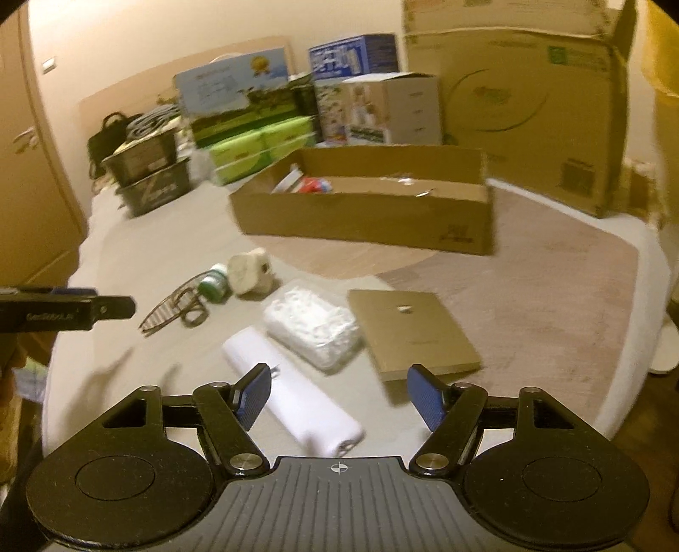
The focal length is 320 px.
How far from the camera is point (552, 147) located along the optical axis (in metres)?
0.365

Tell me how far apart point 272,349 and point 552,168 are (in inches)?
18.63

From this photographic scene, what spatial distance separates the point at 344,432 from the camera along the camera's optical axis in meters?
0.193

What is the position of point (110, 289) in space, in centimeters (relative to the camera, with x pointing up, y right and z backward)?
(0.7, -35.9, -40.2)

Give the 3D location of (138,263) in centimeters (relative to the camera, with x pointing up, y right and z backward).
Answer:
(5.1, -33.3, -44.7)

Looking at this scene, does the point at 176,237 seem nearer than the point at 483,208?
No

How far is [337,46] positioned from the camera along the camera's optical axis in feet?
1.773

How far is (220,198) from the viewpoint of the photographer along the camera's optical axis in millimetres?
601

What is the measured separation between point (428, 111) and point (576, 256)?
0.359 meters

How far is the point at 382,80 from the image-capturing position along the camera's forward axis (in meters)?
0.416

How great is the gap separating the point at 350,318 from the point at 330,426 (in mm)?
88

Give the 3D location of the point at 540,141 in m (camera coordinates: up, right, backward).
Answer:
(0.236, 0.310, -0.378)

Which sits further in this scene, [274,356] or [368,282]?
[368,282]

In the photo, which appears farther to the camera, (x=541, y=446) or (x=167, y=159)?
(x=167, y=159)

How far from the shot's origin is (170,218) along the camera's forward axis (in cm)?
57.3

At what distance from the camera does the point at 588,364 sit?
7.79 inches

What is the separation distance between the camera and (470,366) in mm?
218

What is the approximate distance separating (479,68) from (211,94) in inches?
22.30

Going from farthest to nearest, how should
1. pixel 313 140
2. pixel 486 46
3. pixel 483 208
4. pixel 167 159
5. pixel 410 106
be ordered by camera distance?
pixel 313 140
pixel 167 159
pixel 410 106
pixel 486 46
pixel 483 208

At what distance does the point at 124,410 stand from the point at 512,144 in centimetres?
56.5

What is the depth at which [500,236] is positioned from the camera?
0.355 m

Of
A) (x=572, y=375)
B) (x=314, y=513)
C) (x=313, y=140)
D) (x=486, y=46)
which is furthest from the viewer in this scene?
(x=313, y=140)

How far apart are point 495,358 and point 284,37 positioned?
85.73 inches
